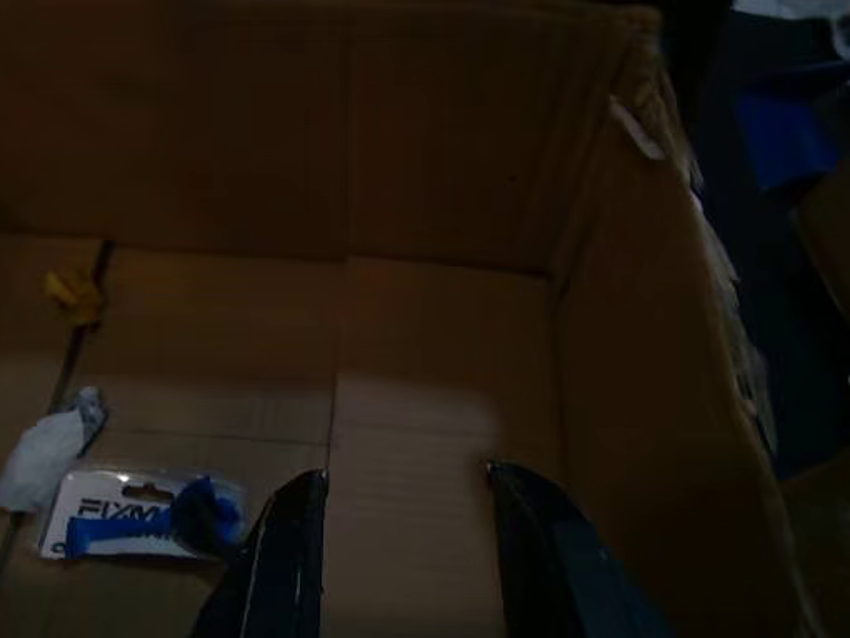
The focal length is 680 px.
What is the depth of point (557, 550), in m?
0.080
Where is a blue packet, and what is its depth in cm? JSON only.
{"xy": [140, 515], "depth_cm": 34.5}
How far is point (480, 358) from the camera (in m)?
0.398
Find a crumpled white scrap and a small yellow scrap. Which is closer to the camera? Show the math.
Crumpled white scrap: at (44, 453), depth ≈ 35.7 cm
Small yellow scrap: at (75, 294), depth ≈ 40.3 cm
Depths: 35.7 < 40.3
Closer to the camera: crumpled white scrap
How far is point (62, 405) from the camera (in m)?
0.383
